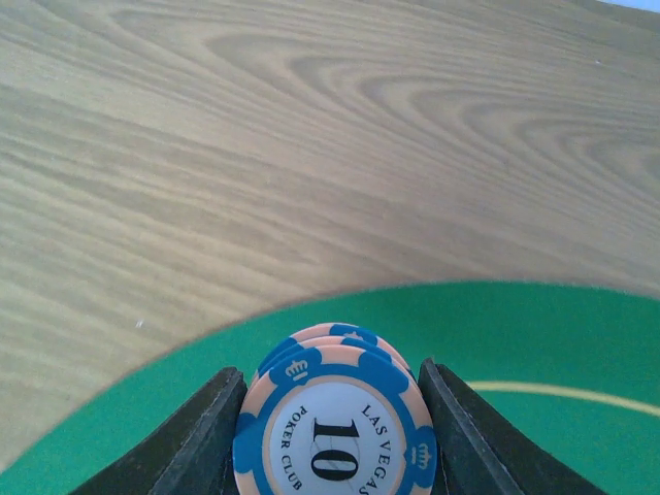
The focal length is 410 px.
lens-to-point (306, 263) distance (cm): 14.9
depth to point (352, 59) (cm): 16.2
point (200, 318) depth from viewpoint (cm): 14.9
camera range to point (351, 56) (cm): 16.2
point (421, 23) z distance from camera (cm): 16.2
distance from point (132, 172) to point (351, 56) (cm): 9.9
